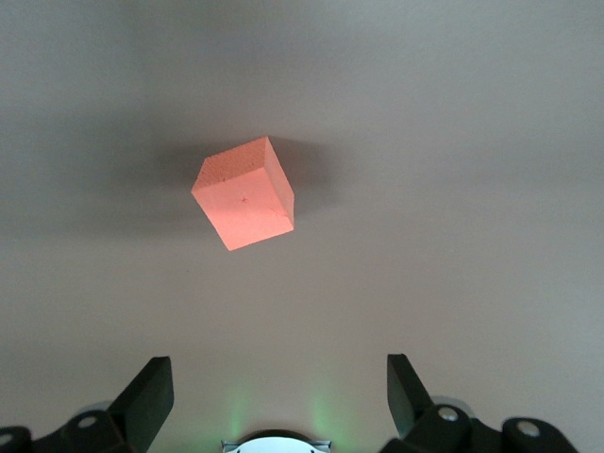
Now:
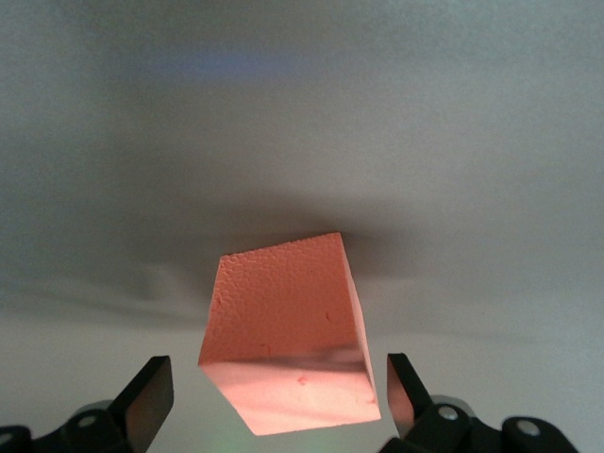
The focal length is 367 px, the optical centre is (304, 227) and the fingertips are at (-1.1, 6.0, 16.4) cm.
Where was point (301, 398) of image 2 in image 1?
[247, 215]
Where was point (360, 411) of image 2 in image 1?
[280, 223]
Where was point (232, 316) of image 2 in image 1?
[208, 174]
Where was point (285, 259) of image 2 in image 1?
[237, 151]
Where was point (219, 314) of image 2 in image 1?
[202, 175]
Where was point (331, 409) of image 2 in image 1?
[264, 222]
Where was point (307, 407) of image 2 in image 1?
[251, 222]
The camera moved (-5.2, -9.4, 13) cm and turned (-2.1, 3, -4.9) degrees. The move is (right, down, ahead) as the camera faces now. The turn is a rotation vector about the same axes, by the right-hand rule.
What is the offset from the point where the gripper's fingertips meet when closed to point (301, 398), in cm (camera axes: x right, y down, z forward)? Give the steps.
Same point in image 1: (247, 215)
Lens distortion: small
With the camera's turn undone = (247, 215) rotated by (2.1, -3, 4.9) degrees = (229, 196)
Disparity in y = 196 - 398 = -202 px
Pixels from centre = 196 - 227 = -31 px
Depth = (focal length * move down - pixels from centre * move ahead) / disparity = (367 * (-9.4) - (-31) * 13) / (-202) = (-3449.8 - (-403)) / (-202) = -3046.8 / (-202) = 15.1 cm
Right of the camera = (x - centre x) * depth / focal length = (301 - 304) * 15.1 / 367 = -0.1 cm
Down from the camera = (y - centre y) * depth / focal length = (398 - 227) * 15.1 / 367 = 7.0 cm
From the fingertips = (right, down, depth) - fingertips = (-0.1, 7.0, 15.1) - (-1.1, 6.0, 16.4) = (1.0, 1.0, -1.3) cm
If I closed now, would that point be between the fingertips? yes
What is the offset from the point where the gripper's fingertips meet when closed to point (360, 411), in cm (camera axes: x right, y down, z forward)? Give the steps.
Same point in image 1: (280, 223)
Lens distortion: small
With the camera's turn undone = (280, 223) rotated by (2.1, -3, 4.9) degrees = (262, 207)
Disparity in y = 207 - 411 = -204 px
Pixels from centre = 207 - 227 = -20 px
Depth = (focal length * move down - pixels from centre * move ahead) / disparity = (367 * (-9.4) - (-20) * 13) / (-204) = (-3449.8 - (-260)) / (-204) = -3189.8 / (-204) = 15.6 cm
Right of the camera = (x - centre x) * depth / focal length = (360 - 304) * 15.6 / 367 = 2.4 cm
Down from the camera = (y - centre y) * depth / focal length = (411 - 227) * 15.6 / 367 = 7.8 cm
From the fingertips = (right, down, depth) - fingertips = (2.4, 7.8, 15.6) - (-1.1, 6.0, 16.4) = (3.5, 1.8, -0.8) cm
If I closed now, would that point be between the fingertips? no
